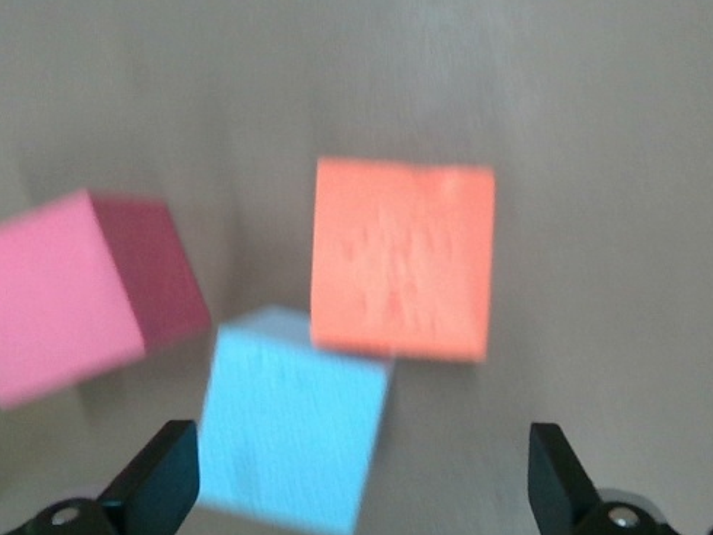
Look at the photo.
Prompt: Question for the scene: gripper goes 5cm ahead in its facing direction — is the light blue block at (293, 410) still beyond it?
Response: no

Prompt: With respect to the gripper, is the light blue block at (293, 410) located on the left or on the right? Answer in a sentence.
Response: In the photo, the light blue block at (293, 410) is found to the left of the gripper.

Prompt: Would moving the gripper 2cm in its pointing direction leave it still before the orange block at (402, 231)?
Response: yes

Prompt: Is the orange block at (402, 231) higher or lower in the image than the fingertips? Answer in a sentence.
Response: The orange block at (402, 231) is higher in the image.

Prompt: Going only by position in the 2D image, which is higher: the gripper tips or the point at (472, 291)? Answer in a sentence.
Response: In the 2D image, the point at (472, 291) appears higher than the gripper tips.

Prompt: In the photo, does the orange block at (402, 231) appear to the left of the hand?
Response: no

